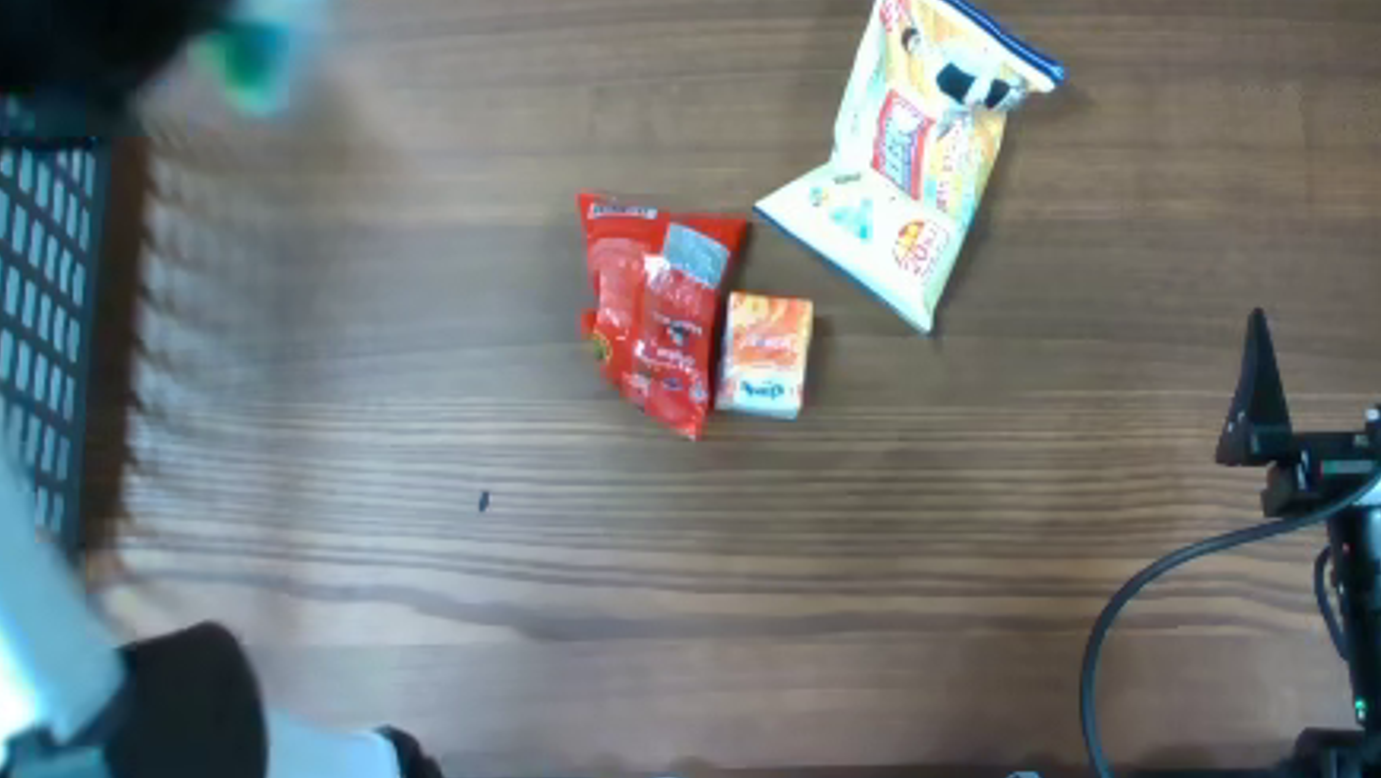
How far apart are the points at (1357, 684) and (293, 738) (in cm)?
47.4
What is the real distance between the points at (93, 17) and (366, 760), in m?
0.35
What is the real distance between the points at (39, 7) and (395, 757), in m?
0.38
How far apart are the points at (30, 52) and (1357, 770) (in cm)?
60.5
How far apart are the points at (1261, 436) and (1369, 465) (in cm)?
5.0
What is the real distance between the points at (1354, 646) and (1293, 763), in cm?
7.6
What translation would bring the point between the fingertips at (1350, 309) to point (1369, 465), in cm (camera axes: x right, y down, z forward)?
-1.5, 7.3, -6.4
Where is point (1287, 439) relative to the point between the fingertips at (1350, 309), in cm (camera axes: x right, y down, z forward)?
-5.2, 6.1, -5.8
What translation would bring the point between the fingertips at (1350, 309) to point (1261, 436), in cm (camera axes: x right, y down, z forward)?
-6.4, 6.0, -5.7
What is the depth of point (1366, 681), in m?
0.67
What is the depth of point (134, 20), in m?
0.50
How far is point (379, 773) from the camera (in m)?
0.67
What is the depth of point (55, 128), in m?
0.53
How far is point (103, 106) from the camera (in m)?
0.54
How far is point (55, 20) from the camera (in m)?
0.49
